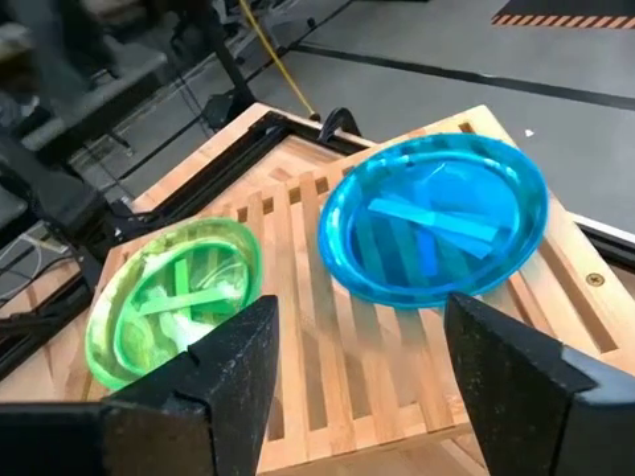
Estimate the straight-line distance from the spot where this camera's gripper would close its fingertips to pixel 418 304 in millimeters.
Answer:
159

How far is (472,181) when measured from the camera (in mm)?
320

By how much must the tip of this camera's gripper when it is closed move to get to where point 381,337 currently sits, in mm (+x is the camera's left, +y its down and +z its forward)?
(-28, 44, 162)

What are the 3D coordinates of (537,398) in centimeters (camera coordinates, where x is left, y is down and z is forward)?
(-3.5, 2.5, 6.6)

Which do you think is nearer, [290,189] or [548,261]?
[548,261]

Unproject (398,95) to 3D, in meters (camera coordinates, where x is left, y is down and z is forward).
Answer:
(-0.453, -0.788, 2.369)

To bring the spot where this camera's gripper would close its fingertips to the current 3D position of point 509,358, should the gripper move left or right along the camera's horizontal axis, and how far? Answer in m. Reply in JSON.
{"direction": "right", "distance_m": 0.021}

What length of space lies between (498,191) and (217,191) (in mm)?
562

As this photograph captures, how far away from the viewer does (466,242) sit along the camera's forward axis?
288mm

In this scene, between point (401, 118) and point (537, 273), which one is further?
point (401, 118)

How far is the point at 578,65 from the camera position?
6.482 ft

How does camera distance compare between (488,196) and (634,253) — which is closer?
(488,196)

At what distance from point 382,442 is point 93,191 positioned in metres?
0.581

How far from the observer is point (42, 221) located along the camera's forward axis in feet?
1.994

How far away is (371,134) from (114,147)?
2.177 metres

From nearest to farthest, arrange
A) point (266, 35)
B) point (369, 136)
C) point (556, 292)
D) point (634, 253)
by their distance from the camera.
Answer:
point (556, 292) → point (634, 253) → point (369, 136) → point (266, 35)

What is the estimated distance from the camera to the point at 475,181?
0.319 m

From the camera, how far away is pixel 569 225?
0.888 feet

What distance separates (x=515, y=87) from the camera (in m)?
2.044

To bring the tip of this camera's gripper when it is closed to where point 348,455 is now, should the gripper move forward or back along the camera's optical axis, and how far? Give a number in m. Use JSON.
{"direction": "forward", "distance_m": 0.125}

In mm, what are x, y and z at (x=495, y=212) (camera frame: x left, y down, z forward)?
(-123, -18, 293)

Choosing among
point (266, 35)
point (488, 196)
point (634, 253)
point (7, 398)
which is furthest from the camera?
point (266, 35)

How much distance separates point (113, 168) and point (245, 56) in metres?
1.396

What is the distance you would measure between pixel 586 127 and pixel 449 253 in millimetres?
1797

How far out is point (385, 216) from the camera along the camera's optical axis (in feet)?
1.092

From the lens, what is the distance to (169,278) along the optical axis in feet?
1.261

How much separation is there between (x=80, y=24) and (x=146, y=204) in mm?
635
